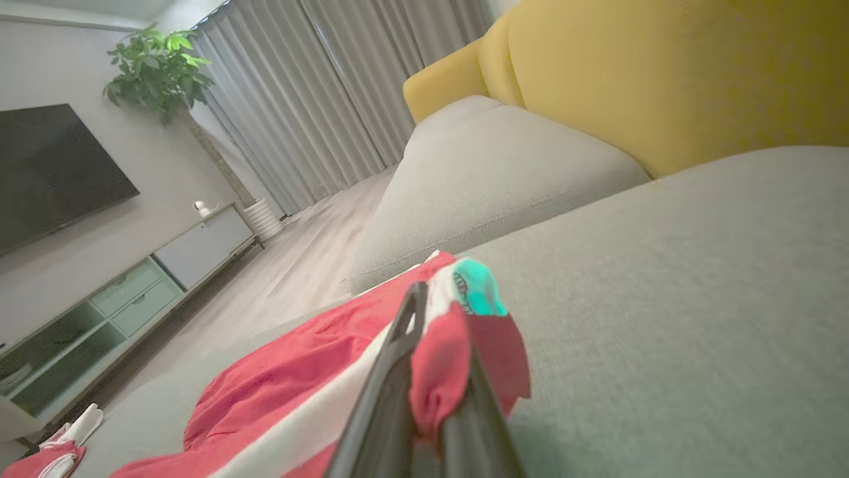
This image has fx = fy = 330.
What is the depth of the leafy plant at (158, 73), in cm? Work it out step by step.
Physical size ≈ 73.6 cm
Opposite edges: (109, 98), (193, 56)
Apparent size = √((193 - 109)² + (98 - 56)²) = 94 px
Depth = focal length · physical size / apparent size = 330 · 73.6 / 94 = 258.4 cm
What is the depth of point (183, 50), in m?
2.714
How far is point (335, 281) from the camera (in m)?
1.557
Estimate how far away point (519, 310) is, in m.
0.257
